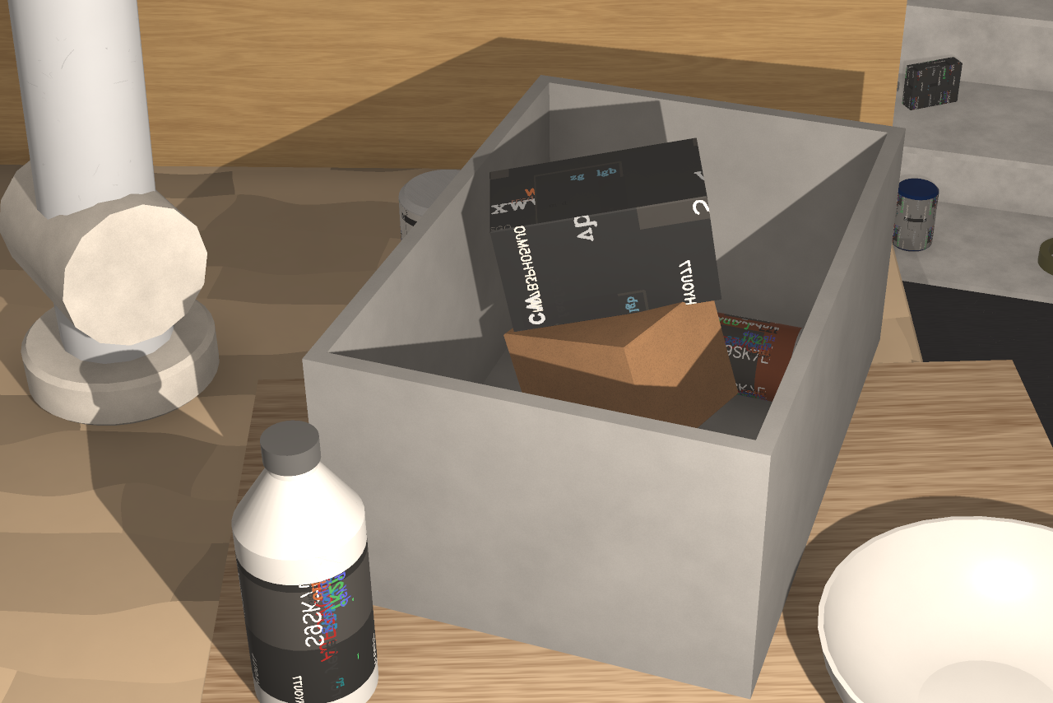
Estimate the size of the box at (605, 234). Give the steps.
Physical size ≈ 13.1 cm
Opposite edges: (495, 253), (710, 218)
Size in pixels = sqrt((710 - 495)^2 + (253 - 218)^2) = 218 px
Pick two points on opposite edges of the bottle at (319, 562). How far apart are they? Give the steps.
Physical size ≈ 6.8 cm
Opposite edges: (238, 569), (368, 558)
Size in pixels = sqrt((368 - 238)^2 + (569 - 558)^2) = 130 px
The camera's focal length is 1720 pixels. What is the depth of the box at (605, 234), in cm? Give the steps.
Depth = focal length * physical size / size in pixels = 1720 * 13.1 / 218 = 103.4 cm
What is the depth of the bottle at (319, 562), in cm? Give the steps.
Depth = focal length * physical size / size in pixels = 1720 * 6.8 / 130 = 90.0 cm
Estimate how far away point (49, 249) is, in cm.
111.4
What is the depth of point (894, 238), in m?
3.03
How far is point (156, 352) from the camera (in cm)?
118.6
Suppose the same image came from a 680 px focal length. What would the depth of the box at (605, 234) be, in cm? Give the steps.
Depth = focal length * physical size / size in pixels = 680 * 13.1 / 218 = 40.9 cm
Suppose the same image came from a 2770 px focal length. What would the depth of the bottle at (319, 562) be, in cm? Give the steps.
Depth = focal length * physical size / size in pixels = 2770 * 6.8 / 130 = 144.9 cm
